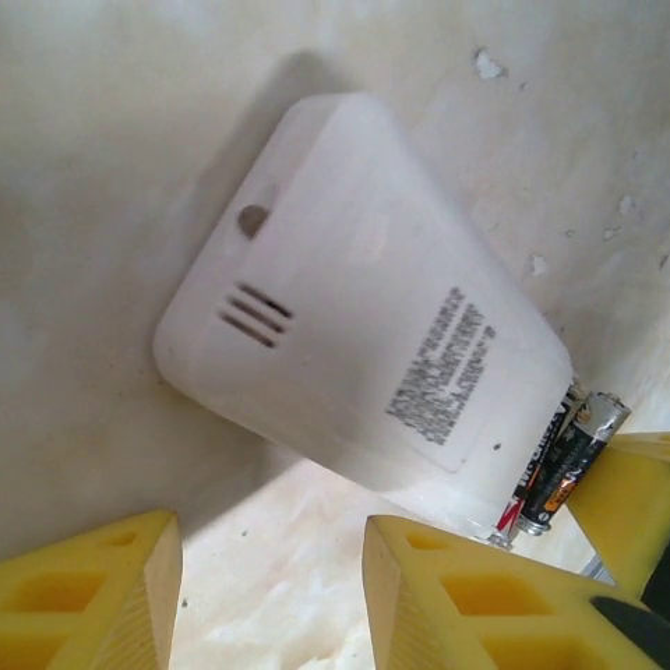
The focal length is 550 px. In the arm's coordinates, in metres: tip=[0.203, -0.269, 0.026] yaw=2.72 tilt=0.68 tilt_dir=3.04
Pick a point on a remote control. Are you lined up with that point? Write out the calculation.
Remote control: pixel (362, 293)
Spot straight below the gripper: (234, 509)
Error right in the image ≈ 0.013 m
Error up in the image ≈ 0.042 m
Image right, in the arm's axes = (cos(yaw), sin(yaw)) = (cos(2.72), sin(2.72)) = (-0.912, 0.409)
Image up, in the arm's axes = (-sin(yaw), cos(yaw)) = (-0.409, -0.912)
Move = error right × image right + error up × image up = 0.013 × (-0.912, 0.409) + 0.042 × (-0.409, -0.912) = (-0.029, -0.033) m
New position = tip + move = (0.203, -0.269) + (-0.029, -0.033) = (0.174, -0.302) m
Distance to move = √((-0.029)² + (-0.033)²) = 0.044 m
Lined up (within 0.02 m)? 0.044 ≥ 0.02, so no
